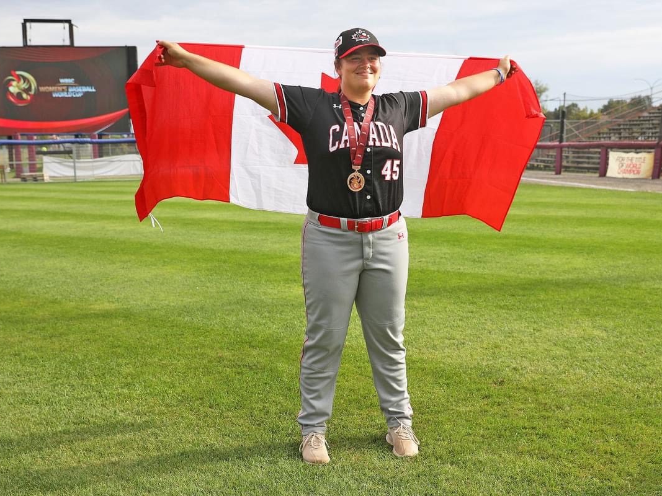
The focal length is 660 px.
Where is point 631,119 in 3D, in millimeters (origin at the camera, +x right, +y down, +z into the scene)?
(16525, -7051, 36510)

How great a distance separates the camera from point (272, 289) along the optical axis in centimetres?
711

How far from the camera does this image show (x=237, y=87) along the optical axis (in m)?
3.13

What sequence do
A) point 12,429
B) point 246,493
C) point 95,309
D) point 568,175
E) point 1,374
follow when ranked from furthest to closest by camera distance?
1. point 568,175
2. point 95,309
3. point 1,374
4. point 12,429
5. point 246,493

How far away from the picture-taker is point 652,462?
10.7 feet

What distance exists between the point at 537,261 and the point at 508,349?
372cm

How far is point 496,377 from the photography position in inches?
175

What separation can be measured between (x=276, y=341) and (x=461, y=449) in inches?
86.2

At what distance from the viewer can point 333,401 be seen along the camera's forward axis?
3914mm

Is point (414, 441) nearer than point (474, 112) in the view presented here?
Yes

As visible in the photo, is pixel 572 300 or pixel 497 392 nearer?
pixel 497 392

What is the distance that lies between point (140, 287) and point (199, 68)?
4.58m

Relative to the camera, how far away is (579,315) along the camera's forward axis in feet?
19.4

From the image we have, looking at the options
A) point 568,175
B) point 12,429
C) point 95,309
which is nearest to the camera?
point 12,429

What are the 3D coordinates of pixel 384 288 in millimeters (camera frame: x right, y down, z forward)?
(268, 202, 3287)

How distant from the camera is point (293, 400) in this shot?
13.4 feet

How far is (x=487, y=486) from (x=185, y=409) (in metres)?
1.83

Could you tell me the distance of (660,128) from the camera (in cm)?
2751

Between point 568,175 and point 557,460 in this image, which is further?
point 568,175

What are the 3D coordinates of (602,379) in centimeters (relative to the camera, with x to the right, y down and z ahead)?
(179, 87, 439)

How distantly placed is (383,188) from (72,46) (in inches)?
1461

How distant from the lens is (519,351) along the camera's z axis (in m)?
4.95

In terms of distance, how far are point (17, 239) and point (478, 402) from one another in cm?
956
